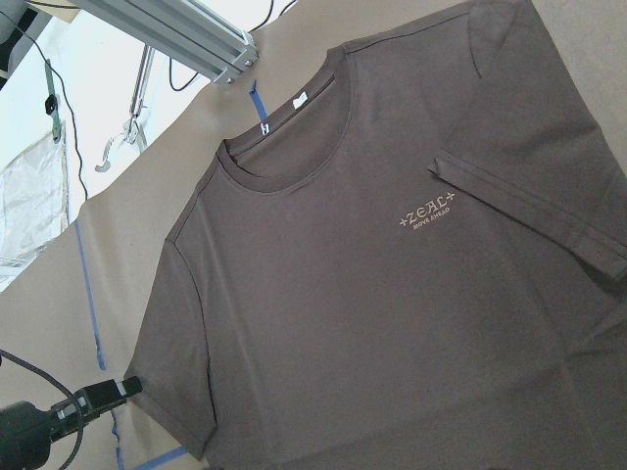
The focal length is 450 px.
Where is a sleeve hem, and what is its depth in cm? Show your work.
Position in the image: (593, 245)
Edges: (525, 225), (540, 199)
Apparent size = sqrt((540 - 525)^2 + (225 - 199)^2) = 30 px
Physical size ≈ 2.3 cm
Distance = focal length * physical size / apparent size = 450 * 2.3 / 30 = 34.5 cm
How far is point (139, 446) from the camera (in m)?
0.58
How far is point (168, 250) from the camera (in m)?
0.60
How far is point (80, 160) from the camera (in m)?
0.98
